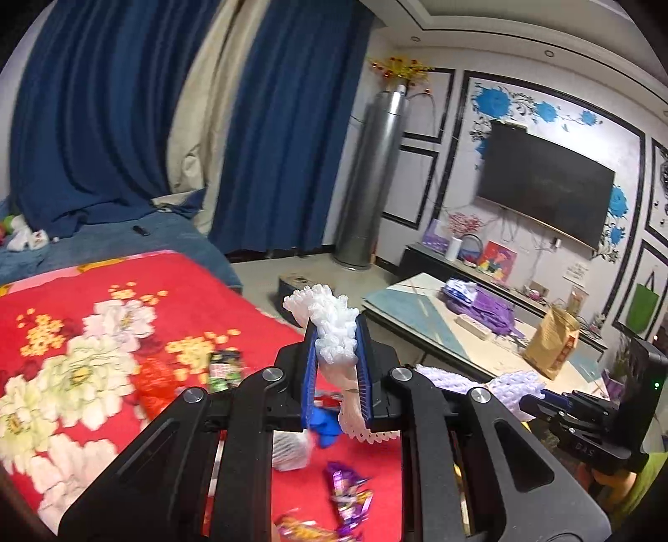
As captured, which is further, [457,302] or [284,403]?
[457,302]

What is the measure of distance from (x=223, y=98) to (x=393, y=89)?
68.24 inches

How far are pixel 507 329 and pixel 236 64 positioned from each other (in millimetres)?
2128

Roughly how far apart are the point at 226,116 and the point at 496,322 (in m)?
1.925

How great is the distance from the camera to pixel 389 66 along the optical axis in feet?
6.851

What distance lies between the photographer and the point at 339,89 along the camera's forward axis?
6.141 feet

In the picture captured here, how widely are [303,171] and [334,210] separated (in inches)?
23.87

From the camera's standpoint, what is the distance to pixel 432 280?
140.4 cm

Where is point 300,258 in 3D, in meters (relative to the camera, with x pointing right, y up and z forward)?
(-0.321, 0.066, 2.448)

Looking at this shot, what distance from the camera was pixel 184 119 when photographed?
1.134 metres

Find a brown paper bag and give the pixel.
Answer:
(551, 342)

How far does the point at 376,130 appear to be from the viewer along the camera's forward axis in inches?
84.92

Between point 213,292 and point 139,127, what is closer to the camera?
point 213,292

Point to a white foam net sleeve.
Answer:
(330,321)

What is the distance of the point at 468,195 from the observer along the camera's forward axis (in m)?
2.044

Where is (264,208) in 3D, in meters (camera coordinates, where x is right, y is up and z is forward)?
(-0.544, 0.449, 1.945)

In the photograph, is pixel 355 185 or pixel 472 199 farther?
pixel 355 185

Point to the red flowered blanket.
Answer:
[84, 334]

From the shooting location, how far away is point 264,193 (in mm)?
1880

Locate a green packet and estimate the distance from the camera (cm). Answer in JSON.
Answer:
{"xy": [226, 369], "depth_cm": 30.4}

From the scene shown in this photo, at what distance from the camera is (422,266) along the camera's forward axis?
1985 millimetres
